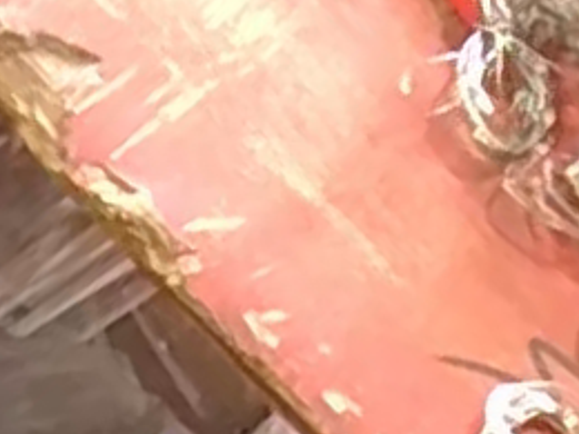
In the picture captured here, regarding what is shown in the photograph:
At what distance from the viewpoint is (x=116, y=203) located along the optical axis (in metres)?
0.281

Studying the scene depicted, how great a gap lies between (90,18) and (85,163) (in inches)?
1.59

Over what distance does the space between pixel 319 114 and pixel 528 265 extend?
5.4cm

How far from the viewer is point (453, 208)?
27.8 cm

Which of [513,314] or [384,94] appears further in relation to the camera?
[384,94]

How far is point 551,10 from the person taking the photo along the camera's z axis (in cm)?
28.5

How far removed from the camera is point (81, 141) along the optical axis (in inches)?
11.45

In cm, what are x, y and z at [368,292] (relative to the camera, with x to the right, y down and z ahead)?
(1.5, 1.4, 27.0)

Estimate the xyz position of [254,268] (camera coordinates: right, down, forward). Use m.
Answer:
(-0.007, 0.010, 0.273)

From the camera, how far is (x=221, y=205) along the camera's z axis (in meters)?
0.281

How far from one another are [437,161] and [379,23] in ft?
0.125

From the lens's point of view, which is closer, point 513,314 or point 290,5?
point 513,314

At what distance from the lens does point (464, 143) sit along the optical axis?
0.284 meters

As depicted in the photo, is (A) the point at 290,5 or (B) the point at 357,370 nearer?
(B) the point at 357,370

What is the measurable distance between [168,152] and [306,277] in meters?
0.041

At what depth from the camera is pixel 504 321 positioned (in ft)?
0.869

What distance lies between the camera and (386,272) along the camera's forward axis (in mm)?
272

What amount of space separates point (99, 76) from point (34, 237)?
29.6 cm

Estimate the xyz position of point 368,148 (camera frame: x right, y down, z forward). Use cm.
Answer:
(1.6, -1.4, 28.6)

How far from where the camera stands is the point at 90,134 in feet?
0.957

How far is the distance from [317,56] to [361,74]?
0.011 metres
